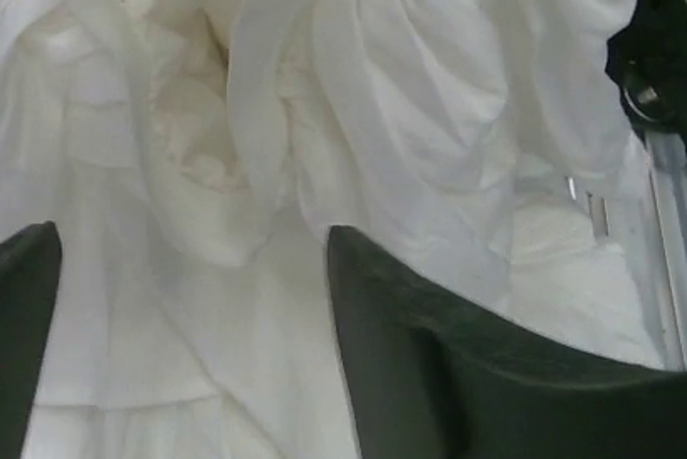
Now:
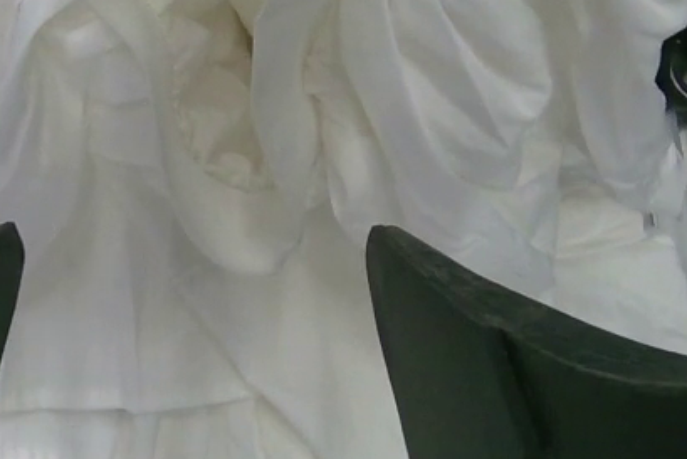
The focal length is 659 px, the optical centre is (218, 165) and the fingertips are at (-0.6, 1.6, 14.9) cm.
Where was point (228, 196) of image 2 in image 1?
[202, 195]
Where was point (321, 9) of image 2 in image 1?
[295, 17]
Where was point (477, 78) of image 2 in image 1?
[439, 82]
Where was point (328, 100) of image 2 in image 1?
[299, 103]
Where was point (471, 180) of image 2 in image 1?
[433, 182]
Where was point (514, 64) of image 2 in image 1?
[473, 69]
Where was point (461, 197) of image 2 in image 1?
[423, 199]
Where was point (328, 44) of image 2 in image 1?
[301, 50]
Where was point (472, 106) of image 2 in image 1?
[434, 109]
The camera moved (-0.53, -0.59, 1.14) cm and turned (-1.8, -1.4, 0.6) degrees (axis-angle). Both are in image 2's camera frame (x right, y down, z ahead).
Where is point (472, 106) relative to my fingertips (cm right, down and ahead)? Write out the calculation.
Match in image 1: (434, 109)
Lens distortion: small
Without the rotation = (434, 109) rotated by (1.8, 1.4, -0.6) degrees = (452, 85)
Parallax in y = 85 − 106 = -21 px
Pixels from centre = 85 − 165 = -80 px
Depth = (focal length × move down − pixels from centre × move ahead) / parallax = (659 × (-0.59) − (-80) × 1.14) / (-21) = (-388.81 − (-91.2)) / (-21) = -297.61 / (-21) = 14.2 cm
Right of the camera = (x − centre x) × depth / focal length = (472 − 218) × 14.2 / 659 = 5.5 cm
Down from the camera = (y − centre y) × depth / focal length = (106 − 165) × 14.2 / 659 = -1.3 cm
From the fingertips = (right, down, depth) − fingertips = (5.5, -1.3, 14.2) − (-0.6, 1.6, 14.9) = (6.1, -2.9, -0.7) cm
Would closing now pinch that exact spot? no
